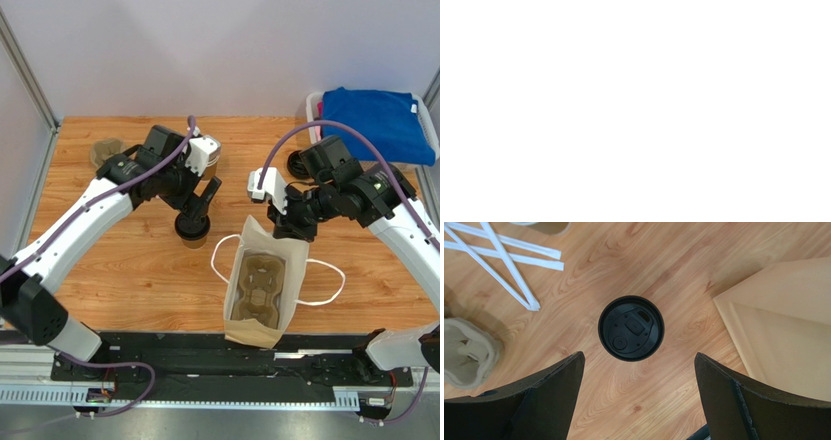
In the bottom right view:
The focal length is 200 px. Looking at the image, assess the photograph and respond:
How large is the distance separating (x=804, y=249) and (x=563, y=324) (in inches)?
17.27

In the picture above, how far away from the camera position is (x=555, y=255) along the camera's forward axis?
334 millimetres

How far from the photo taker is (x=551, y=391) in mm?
95

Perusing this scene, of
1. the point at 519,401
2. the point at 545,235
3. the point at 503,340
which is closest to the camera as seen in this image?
the point at 519,401

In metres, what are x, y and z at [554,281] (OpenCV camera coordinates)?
(-0.150, -0.091, 0.343)

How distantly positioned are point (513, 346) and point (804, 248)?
1.783 feet

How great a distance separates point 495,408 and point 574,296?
0.31 meters

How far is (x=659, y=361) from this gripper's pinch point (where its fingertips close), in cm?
22.3

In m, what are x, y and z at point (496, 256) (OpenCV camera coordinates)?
(-0.247, -0.131, 0.334)

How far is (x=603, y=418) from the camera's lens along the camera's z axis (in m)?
0.39

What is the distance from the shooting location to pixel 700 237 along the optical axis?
1.077 ft

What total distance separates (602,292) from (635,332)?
0.13 m

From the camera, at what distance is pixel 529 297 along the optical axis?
0.34 metres

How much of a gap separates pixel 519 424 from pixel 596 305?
29.3 cm

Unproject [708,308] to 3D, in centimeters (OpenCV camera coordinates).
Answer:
(12.1, -4.3, 34.8)

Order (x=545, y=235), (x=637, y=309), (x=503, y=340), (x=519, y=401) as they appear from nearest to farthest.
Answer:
(x=519, y=401) → (x=637, y=309) → (x=545, y=235) → (x=503, y=340)

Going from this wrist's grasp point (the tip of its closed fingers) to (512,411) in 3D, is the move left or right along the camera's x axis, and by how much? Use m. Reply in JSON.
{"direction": "left", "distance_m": 0.043}

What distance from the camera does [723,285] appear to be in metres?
0.34

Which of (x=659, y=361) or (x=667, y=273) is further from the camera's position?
(x=659, y=361)

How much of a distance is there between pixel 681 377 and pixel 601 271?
0.24 meters

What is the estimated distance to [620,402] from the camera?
1.250 feet

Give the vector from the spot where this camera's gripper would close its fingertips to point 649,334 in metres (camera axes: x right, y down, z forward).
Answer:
(0.013, -0.017, 0.103)

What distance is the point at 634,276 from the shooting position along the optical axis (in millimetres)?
340

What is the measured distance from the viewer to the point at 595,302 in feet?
1.14

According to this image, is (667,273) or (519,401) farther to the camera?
(667,273)

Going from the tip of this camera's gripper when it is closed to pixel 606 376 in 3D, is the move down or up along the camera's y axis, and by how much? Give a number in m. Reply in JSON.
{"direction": "down", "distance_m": 0.064}
